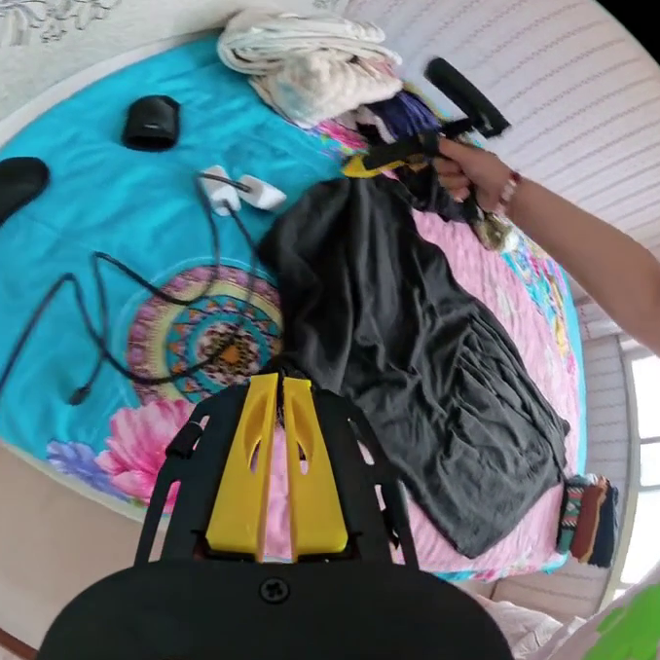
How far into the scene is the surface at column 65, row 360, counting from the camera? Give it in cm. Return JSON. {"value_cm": 20.2}
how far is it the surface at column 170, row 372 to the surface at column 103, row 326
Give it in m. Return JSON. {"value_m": 0.096}
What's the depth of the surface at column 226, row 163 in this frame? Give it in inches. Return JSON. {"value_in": 16.0}
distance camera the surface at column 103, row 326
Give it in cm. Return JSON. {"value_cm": 23.5}
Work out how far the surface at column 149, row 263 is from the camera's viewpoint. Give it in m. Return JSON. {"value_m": 0.285}
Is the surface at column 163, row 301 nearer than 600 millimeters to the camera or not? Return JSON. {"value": true}
